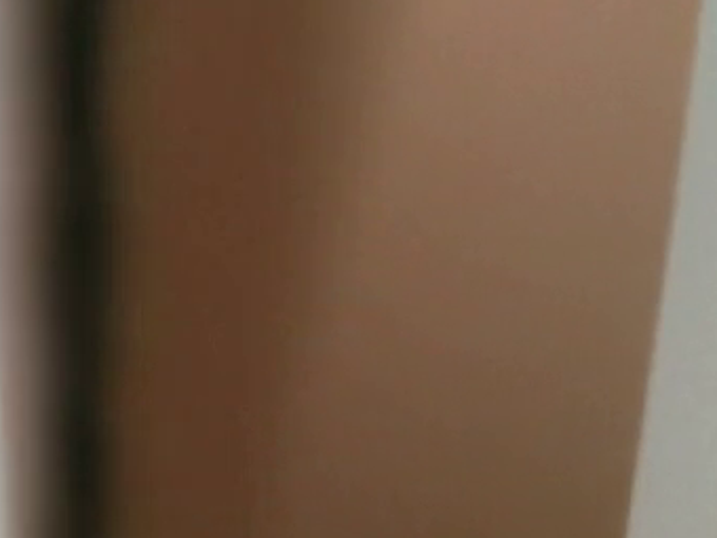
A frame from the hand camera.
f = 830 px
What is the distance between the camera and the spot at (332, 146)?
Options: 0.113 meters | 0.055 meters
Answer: 0.055 meters
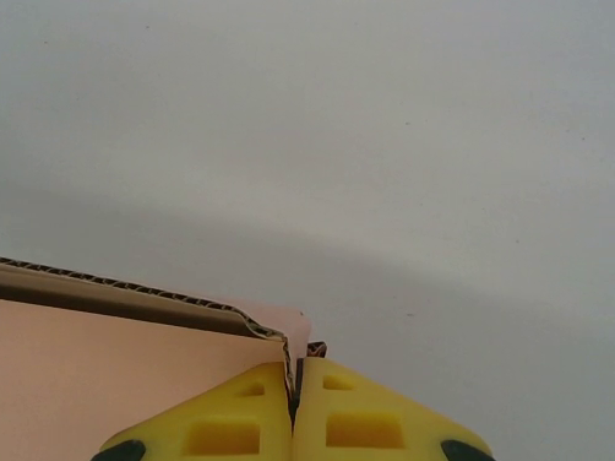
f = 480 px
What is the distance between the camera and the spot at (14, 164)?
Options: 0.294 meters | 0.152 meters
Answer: 0.294 meters
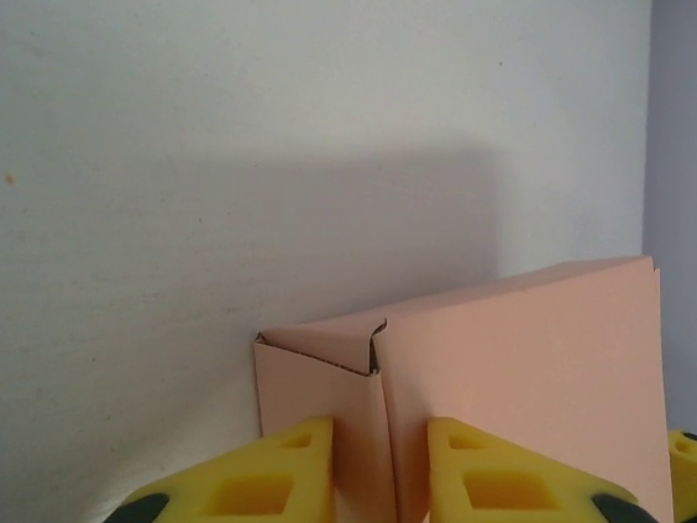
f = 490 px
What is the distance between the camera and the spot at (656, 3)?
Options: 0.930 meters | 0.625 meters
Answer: 0.625 meters
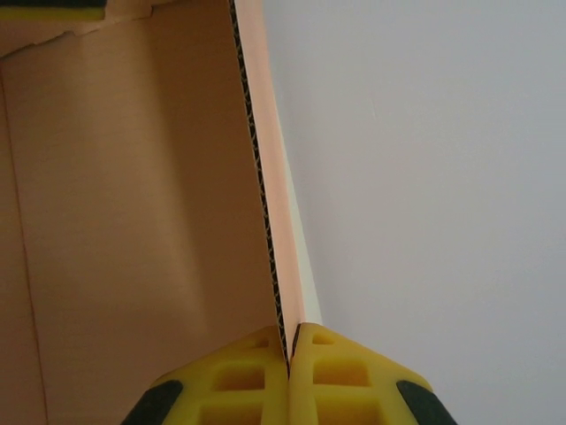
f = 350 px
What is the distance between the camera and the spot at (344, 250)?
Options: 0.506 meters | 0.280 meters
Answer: 0.506 meters
